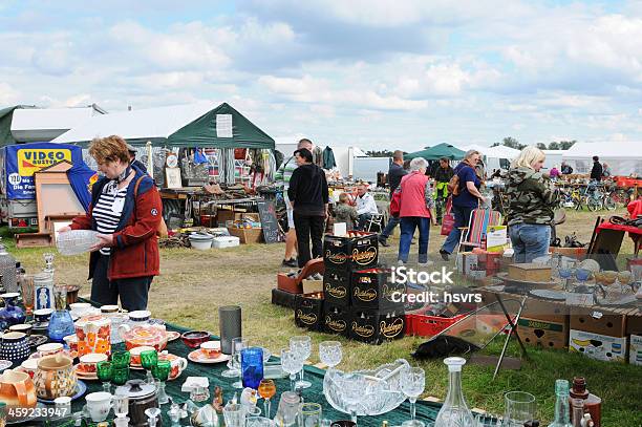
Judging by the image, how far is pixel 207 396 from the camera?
2.18 metres

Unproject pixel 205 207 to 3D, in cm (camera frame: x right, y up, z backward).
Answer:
(-217, 12, -1168)

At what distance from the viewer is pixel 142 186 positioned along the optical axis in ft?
11.6

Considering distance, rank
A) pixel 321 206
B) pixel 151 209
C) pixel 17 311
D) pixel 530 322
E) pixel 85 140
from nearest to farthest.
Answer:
pixel 17 311, pixel 151 209, pixel 530 322, pixel 321 206, pixel 85 140

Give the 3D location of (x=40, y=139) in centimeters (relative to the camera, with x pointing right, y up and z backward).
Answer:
(-856, 227, -1905)

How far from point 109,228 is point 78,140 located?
11.5m

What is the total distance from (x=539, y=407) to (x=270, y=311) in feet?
9.57

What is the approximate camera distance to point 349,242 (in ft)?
15.4

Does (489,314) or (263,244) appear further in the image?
(263,244)

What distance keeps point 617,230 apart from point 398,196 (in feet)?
8.93

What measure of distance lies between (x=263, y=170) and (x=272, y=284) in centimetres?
620

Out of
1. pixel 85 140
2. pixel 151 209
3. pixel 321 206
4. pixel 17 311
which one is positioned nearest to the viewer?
pixel 17 311

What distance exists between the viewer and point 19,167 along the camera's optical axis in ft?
35.3

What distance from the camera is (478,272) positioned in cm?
613

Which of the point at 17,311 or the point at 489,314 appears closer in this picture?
the point at 17,311

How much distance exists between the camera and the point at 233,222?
36.1ft

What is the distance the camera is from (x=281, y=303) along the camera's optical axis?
19.7 ft

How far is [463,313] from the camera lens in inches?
197

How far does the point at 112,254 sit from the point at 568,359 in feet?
10.2

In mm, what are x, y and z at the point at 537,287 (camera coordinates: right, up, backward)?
(1281, -440, -3689)

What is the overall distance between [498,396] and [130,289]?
2271 mm

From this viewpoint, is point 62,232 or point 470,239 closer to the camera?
point 62,232

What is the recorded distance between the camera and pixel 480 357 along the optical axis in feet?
14.6
